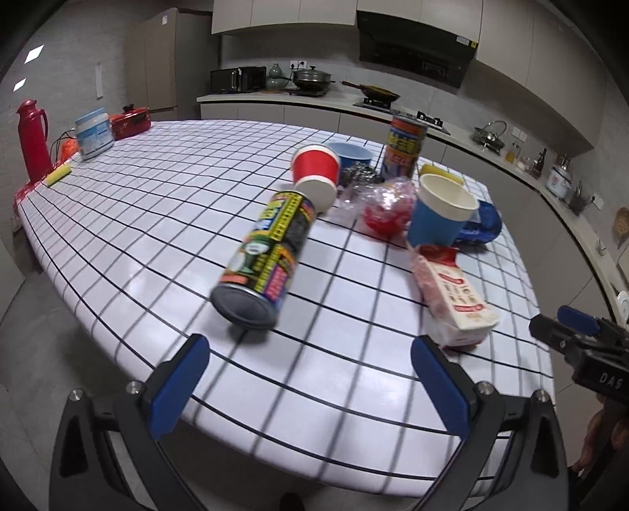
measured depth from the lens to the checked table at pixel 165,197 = 12.2 inches
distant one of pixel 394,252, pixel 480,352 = Pixel 394,252
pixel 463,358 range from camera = 6.8 inches
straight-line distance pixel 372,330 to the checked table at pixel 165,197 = 13.2 inches
